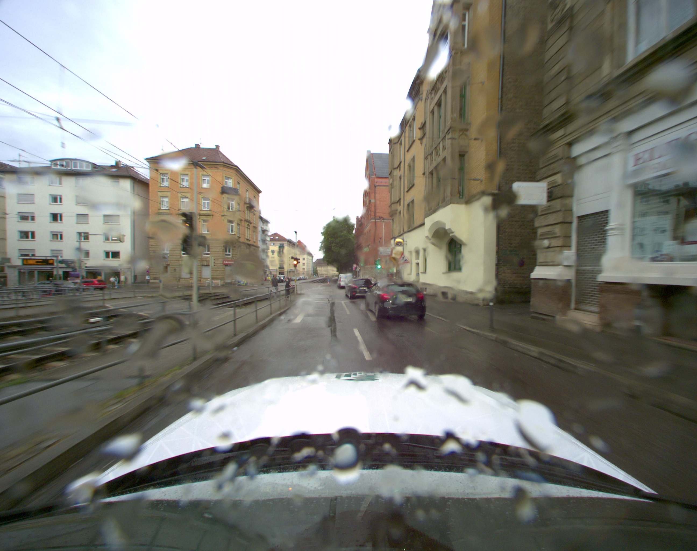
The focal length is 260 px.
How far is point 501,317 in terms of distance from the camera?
8395 mm

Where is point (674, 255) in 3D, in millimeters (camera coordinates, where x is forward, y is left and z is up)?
(5114, -6294, 353)

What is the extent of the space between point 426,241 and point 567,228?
10.8 m

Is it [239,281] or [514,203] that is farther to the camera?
[239,281]

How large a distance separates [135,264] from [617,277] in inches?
2151

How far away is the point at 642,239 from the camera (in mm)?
5642

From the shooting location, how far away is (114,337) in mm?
6757

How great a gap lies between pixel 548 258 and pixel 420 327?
161 inches

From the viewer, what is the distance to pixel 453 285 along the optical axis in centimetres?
1378

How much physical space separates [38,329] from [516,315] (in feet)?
49.0

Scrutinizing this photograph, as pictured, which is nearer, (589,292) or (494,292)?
(589,292)

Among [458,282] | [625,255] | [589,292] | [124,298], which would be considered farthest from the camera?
[124,298]

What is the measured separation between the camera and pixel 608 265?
232 inches

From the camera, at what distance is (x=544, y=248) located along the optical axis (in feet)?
25.0

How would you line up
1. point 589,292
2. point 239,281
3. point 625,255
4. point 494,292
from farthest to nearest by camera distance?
point 239,281
point 494,292
point 589,292
point 625,255

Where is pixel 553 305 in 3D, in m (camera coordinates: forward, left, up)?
(7.26, -5.56, -0.86)

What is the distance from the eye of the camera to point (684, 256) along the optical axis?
16.3ft

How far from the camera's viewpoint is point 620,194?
581 centimetres

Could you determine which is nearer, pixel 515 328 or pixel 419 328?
pixel 515 328

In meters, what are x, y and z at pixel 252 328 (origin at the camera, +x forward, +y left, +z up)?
(7.30, 2.81, -1.51)

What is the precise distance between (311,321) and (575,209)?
847 cm

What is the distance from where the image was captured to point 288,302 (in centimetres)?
1568

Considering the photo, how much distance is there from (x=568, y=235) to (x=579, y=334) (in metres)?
2.78
